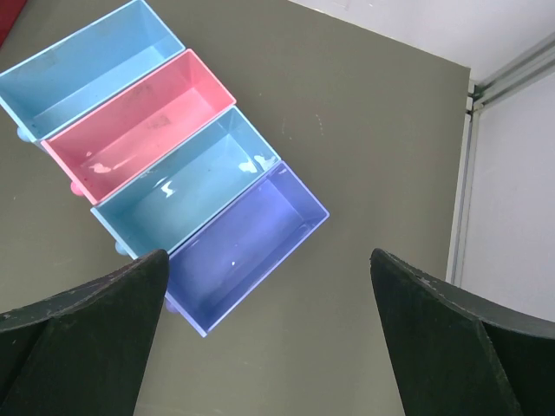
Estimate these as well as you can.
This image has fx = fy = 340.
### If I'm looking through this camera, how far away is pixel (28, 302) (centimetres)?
approximately 33.8 cm

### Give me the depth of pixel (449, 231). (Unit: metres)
approximately 0.448 m

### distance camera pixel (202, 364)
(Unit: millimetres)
approximately 361 mm

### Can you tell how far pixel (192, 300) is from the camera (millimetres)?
approximately 367 mm

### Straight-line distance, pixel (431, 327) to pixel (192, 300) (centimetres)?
approximately 31.3 cm

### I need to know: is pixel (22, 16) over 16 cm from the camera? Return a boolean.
true

